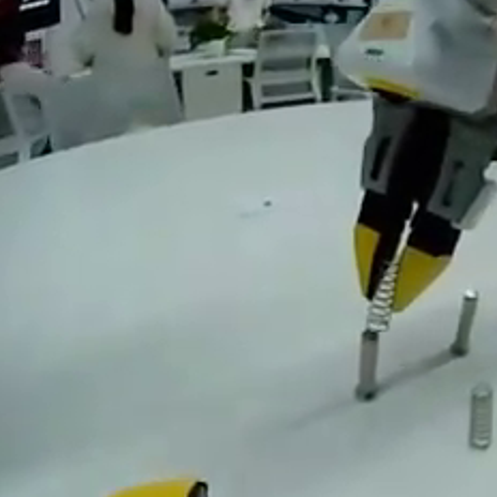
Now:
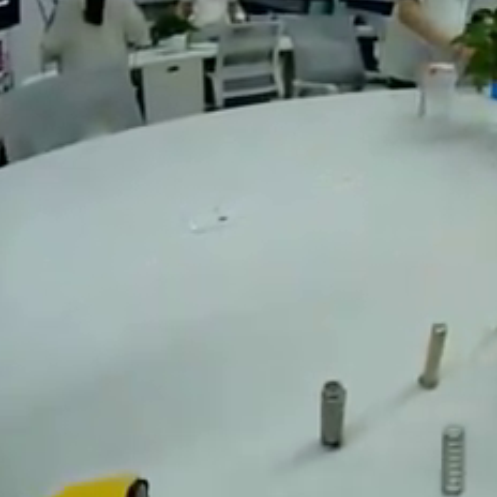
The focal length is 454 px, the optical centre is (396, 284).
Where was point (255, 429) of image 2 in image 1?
[294, 383]
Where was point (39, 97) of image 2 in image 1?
[78, 94]
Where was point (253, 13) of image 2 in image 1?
[289, 21]
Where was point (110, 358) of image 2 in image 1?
[155, 320]
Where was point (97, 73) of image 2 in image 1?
[137, 74]
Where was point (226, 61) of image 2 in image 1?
[264, 66]
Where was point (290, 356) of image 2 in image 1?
[329, 322]
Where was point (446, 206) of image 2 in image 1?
hidden
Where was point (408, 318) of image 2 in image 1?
[441, 294]
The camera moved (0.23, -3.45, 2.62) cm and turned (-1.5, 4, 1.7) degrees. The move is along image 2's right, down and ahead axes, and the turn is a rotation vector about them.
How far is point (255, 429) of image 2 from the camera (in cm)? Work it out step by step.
Match in image 1: (294, 383)
Lens distortion: too large to triangulate
Depth ≈ 30.1 cm
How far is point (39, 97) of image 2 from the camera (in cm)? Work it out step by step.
Match in image 1: (78, 94)
Lens distortion: too large to triangulate
Depth ≈ 85.9 cm
